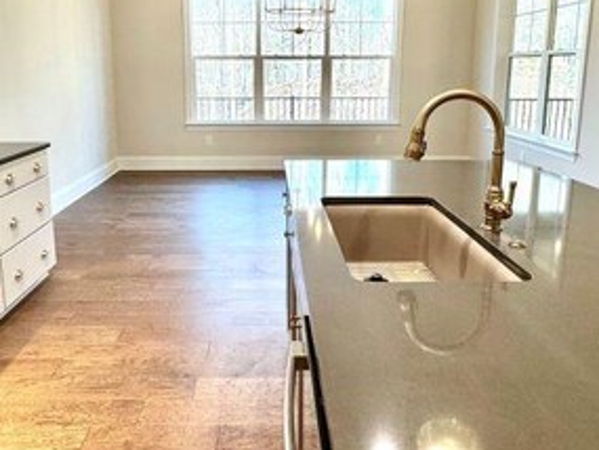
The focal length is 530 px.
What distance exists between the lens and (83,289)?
318cm

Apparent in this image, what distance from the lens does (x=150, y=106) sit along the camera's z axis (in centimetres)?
640

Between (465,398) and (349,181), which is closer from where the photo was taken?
(465,398)

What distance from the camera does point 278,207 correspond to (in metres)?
5.00

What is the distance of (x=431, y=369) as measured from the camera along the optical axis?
81cm

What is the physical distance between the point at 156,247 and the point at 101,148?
255 cm

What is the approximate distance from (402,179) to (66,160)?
3.87 m

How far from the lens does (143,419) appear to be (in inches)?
81.9

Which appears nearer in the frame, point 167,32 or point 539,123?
point 539,123

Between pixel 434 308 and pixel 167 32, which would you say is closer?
pixel 434 308

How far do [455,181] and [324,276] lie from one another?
3.53ft

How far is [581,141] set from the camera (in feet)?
14.3

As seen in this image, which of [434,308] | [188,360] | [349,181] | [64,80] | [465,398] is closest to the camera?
[465,398]

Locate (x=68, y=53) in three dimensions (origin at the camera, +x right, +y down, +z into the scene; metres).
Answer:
(-2.22, -1.65, 4.78)

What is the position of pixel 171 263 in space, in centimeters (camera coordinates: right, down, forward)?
(-89, 24, 360)

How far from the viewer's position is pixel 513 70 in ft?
18.7

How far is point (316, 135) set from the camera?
6.67 m

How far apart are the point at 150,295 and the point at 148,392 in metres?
0.96

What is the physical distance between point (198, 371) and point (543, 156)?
4.06 m

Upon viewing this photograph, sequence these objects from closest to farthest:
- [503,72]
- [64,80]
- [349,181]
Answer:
[349,181] → [64,80] → [503,72]

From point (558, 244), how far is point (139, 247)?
3.15 metres

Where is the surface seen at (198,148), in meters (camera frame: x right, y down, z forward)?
(-1.31, -1.02, 6.63)

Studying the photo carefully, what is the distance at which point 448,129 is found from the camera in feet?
22.1
